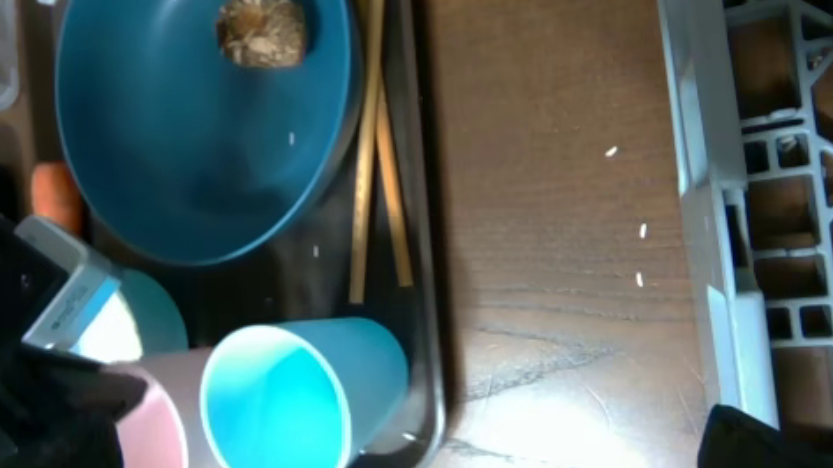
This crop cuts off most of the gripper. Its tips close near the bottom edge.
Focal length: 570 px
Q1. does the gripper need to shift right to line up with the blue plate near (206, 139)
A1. Nope.

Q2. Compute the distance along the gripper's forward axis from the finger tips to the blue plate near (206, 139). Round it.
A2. About 27 centimeters.

